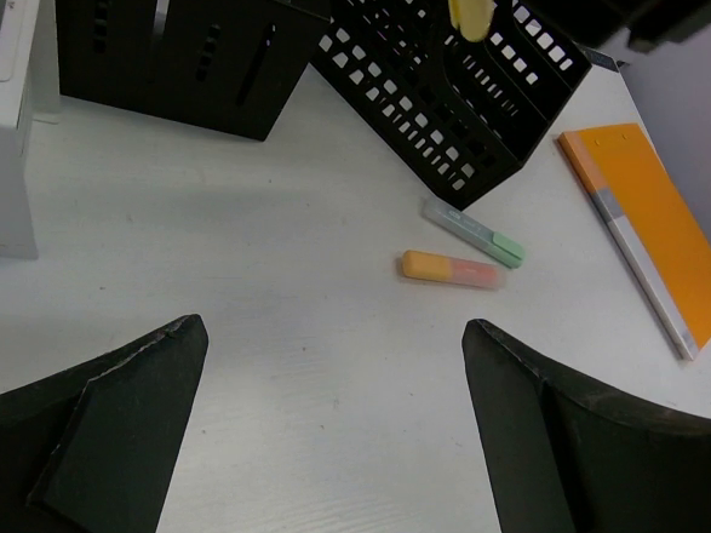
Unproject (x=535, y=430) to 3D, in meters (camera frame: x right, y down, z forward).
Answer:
(0.035, 0.032, 0.092)

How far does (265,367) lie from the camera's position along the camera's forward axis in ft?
1.06

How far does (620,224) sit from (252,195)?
464mm

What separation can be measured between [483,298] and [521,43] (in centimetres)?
27.2

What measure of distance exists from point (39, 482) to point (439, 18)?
387 mm

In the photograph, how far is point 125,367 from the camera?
3.89 inches

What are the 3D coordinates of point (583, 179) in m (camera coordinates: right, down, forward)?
(0.289, -0.110, 0.605)

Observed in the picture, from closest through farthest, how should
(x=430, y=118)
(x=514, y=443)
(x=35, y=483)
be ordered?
(x=35, y=483), (x=514, y=443), (x=430, y=118)

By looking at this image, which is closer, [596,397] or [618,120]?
[596,397]

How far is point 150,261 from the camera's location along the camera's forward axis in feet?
1.03

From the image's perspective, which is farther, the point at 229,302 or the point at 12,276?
the point at 229,302

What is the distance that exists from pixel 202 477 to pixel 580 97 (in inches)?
27.89

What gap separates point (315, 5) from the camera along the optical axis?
291mm

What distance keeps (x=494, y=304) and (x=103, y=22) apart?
0.38 m

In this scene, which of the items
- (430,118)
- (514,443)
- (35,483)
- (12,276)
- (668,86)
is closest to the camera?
(35,483)

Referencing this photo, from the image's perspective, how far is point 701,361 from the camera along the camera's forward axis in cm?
58.7

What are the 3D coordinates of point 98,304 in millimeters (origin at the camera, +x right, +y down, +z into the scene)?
(-158, 24, 289)

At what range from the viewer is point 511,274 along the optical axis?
0.48 m

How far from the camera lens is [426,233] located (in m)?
0.45

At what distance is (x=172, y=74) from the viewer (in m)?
0.32

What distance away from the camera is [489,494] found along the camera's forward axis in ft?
1.21

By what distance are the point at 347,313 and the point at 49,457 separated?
0.990ft

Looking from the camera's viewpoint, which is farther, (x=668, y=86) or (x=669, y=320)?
(x=668, y=86)
